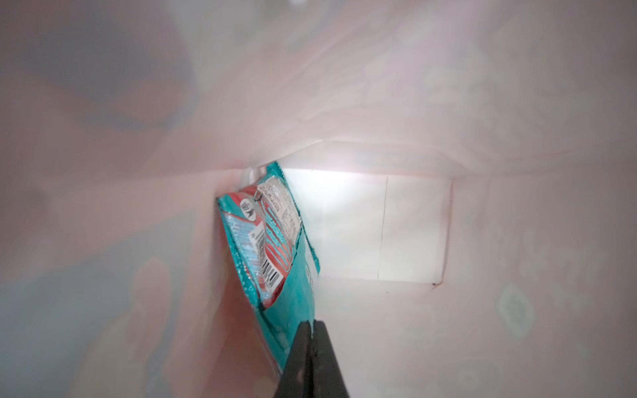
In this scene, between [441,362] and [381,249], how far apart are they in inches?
4.80

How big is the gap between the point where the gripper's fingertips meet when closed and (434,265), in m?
0.235

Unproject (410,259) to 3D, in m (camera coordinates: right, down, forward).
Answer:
(0.121, 0.059, 0.280)

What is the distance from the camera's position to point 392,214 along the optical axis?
0.300m

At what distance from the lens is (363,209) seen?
0.988 ft

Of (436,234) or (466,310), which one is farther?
(436,234)

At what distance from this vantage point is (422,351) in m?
0.230

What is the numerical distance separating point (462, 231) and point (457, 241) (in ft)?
0.047

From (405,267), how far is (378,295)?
0.048m

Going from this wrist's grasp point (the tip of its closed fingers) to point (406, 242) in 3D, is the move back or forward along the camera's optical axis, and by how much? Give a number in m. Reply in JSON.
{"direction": "forward", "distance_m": 0.195}

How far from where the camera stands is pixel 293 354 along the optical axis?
74 mm

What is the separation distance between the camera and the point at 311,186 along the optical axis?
0.303m

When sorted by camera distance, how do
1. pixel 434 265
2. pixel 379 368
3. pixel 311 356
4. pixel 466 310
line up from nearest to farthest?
pixel 311 356, pixel 379 368, pixel 466 310, pixel 434 265

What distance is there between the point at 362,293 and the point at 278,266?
0.143 metres

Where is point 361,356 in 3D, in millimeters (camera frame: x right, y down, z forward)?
(49, 142, 232)

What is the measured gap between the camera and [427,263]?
276mm

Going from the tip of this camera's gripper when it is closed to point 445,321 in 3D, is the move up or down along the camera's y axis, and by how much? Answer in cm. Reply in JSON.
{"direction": "down", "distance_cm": 6.3}

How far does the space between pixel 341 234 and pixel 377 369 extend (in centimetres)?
14.2

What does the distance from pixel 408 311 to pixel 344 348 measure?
81mm

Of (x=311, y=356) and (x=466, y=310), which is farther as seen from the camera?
(x=466, y=310)

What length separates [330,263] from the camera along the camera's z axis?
11.48 inches

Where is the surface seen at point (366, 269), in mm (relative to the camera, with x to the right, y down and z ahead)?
(66, 71, 284)

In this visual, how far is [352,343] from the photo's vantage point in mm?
239

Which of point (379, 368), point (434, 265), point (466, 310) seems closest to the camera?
point (379, 368)

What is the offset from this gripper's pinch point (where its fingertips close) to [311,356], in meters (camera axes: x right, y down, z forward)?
(0.000, -0.005, -0.020)

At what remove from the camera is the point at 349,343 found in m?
0.239

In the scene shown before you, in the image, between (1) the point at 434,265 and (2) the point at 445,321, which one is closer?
(2) the point at 445,321
